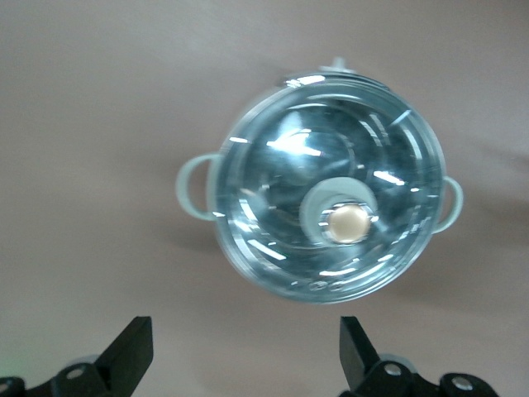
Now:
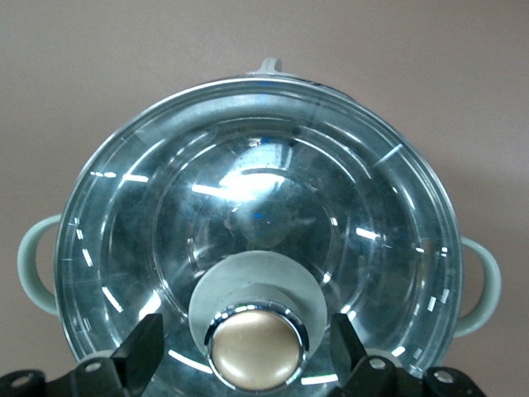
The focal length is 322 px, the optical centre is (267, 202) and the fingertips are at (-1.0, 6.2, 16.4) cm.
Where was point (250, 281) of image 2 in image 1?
[338, 193]
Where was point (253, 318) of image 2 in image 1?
[347, 209]
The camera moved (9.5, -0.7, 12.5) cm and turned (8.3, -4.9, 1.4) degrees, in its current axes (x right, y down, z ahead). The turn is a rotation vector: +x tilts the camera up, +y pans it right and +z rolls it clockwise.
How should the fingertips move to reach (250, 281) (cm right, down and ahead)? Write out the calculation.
In image 1: (338, 193)
Lens distortion: small
With the camera's turn undone = (338, 193) rotated by (-8.3, 4.9, -1.4) degrees = (368, 238)
Disparity in x = 368 - 250 = 118 px
Pixels from centre = 368 - 267 = 101 px
Depth = (focal length * move right - pixels from centre * move ahead) / disparity = (322 * 9.5 - 101 * 12.5) / 118 = (3059 - 1262.5) / 118 = 1796.5 / 118 = 15.2 cm
Right of the camera = (x - centre x) * depth / focal length = (250 - 267) * 15.2 / 322 = -0.8 cm
Down from the camera = (y - centre y) * depth / focal length = (281 - 202) * 15.2 / 322 = 3.7 cm
From the fingertips = (right, down, depth) - fingertips = (-0.8, 3.7, 15.2) - (-1.0, 6.2, 16.4) = (0.2, -2.5, -1.2) cm
Is that point where the fingertips would close? no
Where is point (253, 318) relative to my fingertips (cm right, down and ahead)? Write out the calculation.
In image 1: (347, 209)
Lens distortion: small
With the camera's turn undone = (347, 209) rotated by (-8.3, 4.9, -1.4) degrees = (379, 255)
Disparity in x = 379 - 253 = 126 px
Pixels from centre = 379 - 267 = 112 px
Depth = (focal length * move right - pixels from centre * move ahead) / disparity = (322 * 9.5 - 112 * 12.5) / 126 = (3059 - 1400) / 126 = 1659 / 126 = 13.2 cm
Right of the camera = (x - centre x) * depth / focal length = (253 - 267) * 13.2 / 322 = -0.6 cm
Down from the camera = (y - centre y) * depth / focal length = (318 - 202) * 13.2 / 322 = 4.8 cm
From the fingertips = (right, down, depth) - fingertips = (-0.6, 4.8, 13.2) - (-1.0, 6.2, 16.4) = (0.4, -1.4, -3.2) cm
Is that point where the fingertips would close? maybe
